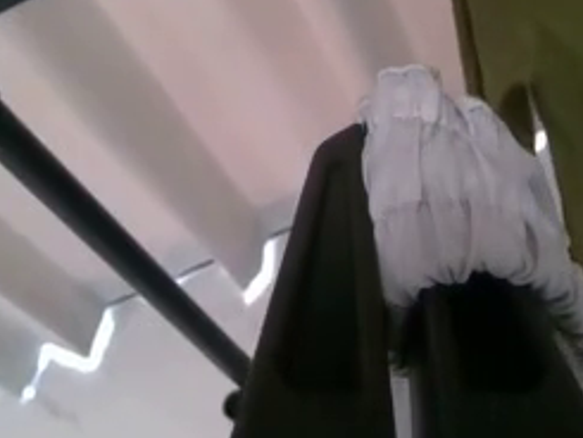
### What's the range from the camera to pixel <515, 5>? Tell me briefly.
Approximately 20.9 inches.

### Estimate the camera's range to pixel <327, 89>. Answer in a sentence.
It's 52.1 inches away.

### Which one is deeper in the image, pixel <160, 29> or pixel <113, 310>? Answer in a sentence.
My answer is pixel <113, 310>.

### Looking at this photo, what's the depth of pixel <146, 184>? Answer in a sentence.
I'd say 51.6 inches.

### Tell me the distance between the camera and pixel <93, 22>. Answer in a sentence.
I'd estimate 44.0 inches.

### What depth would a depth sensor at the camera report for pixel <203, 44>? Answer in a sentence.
It's about 46.9 inches away.

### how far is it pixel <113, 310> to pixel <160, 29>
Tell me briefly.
Somewhere around 29.1 inches.

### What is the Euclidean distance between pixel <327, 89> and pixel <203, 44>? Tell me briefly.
approx 9.5 inches

